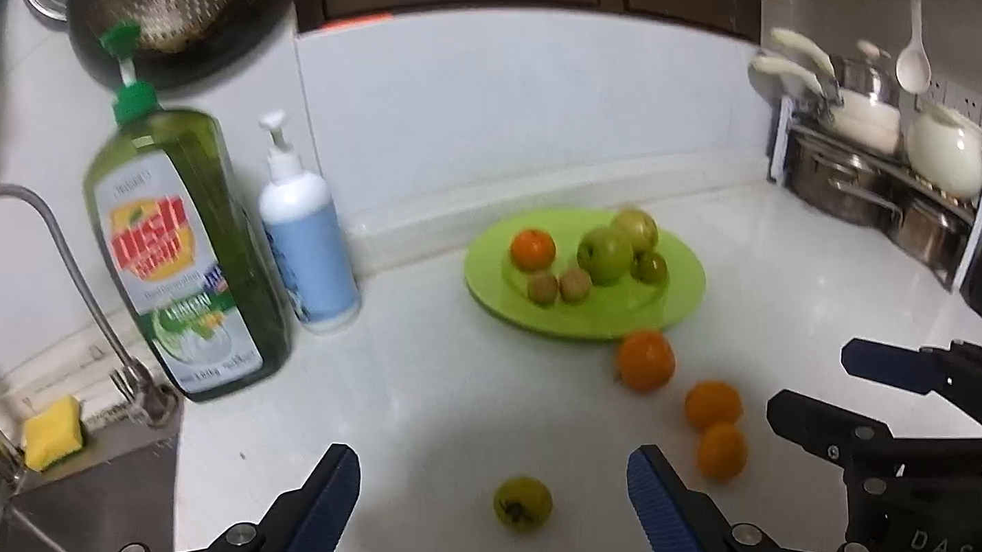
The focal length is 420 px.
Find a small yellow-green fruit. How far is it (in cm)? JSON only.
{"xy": [522, 504], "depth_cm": 19.4}
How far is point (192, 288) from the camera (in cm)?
23.2
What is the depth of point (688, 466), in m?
0.226
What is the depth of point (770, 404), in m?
0.135
